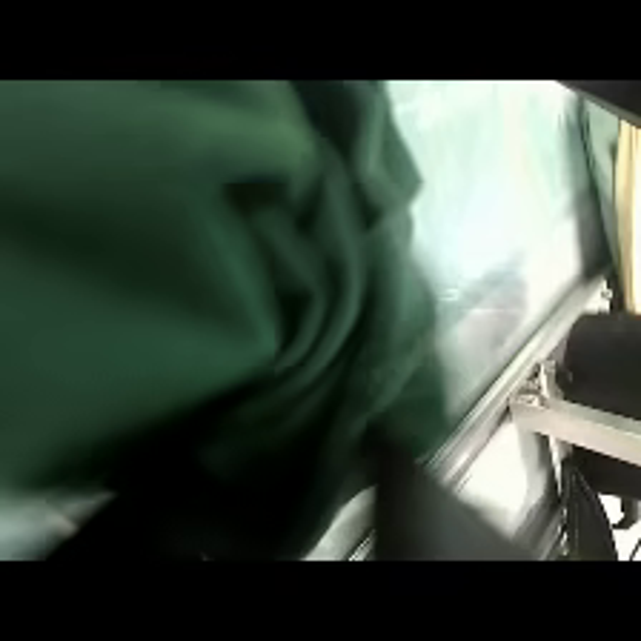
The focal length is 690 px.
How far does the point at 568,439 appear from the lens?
0.421m

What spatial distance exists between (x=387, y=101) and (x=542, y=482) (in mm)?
310

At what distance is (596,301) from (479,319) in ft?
0.641

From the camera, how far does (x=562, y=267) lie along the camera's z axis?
0.543 m

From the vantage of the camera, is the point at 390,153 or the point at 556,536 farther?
the point at 556,536

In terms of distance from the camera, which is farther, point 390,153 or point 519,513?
point 519,513

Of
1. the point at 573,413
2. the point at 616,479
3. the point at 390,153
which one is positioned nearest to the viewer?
the point at 390,153

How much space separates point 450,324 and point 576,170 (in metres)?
0.241

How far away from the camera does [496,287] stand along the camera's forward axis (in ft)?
1.491

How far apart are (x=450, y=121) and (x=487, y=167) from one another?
0.174 feet

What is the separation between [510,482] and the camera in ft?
1.534

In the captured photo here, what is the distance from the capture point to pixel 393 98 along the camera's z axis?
35.6 cm

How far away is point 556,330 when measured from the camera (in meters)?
0.517

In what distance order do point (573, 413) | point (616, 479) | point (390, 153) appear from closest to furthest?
point (390, 153), point (573, 413), point (616, 479)

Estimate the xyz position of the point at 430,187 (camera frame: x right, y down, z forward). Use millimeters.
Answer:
(74, -81, 387)

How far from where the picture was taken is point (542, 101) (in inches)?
19.79

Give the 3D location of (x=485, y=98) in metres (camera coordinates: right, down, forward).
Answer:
(0.118, -0.147, 0.434)

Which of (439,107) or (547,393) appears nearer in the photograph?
(439,107)

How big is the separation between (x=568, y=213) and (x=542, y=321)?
100 mm

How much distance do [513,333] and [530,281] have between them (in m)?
0.046

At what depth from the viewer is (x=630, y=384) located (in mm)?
480

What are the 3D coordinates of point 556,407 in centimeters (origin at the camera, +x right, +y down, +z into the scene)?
(16.3, 4.8, 43.4)

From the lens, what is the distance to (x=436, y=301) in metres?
0.396
